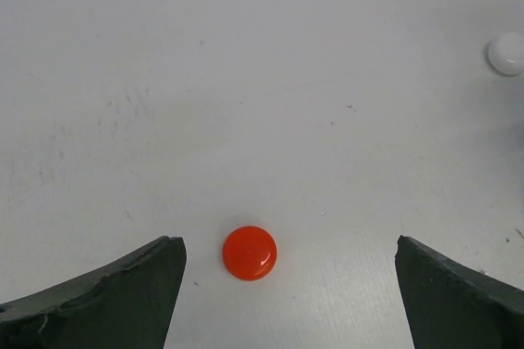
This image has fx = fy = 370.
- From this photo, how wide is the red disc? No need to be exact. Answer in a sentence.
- Measured across, the red disc comes to 5 centimeters.
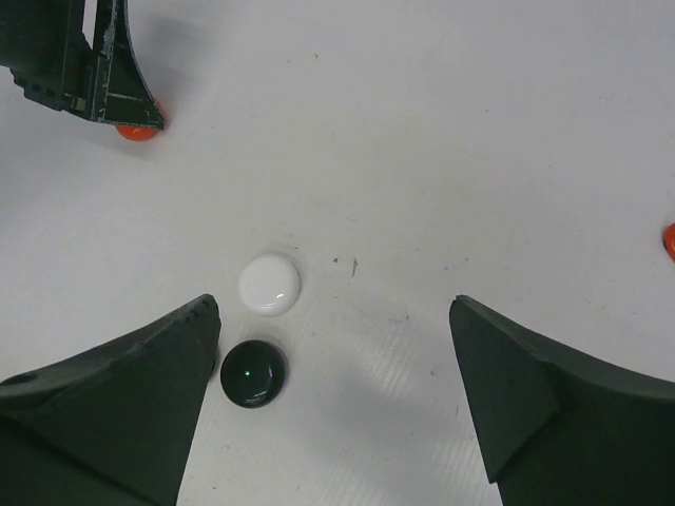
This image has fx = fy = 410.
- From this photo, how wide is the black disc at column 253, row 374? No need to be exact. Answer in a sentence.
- Measured across, the black disc at column 253, row 374 comes to 5 centimeters.
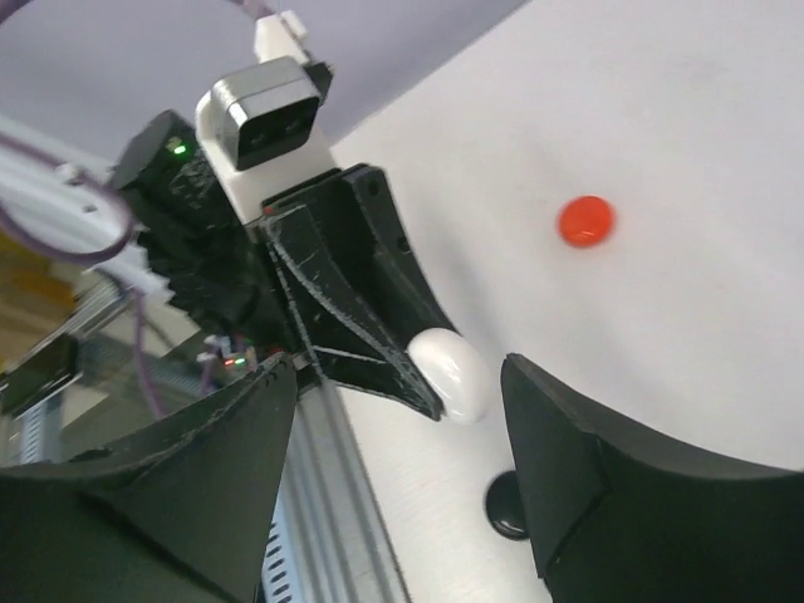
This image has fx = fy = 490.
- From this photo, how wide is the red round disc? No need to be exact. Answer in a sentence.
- Measured across, the red round disc comes to 5 centimeters.
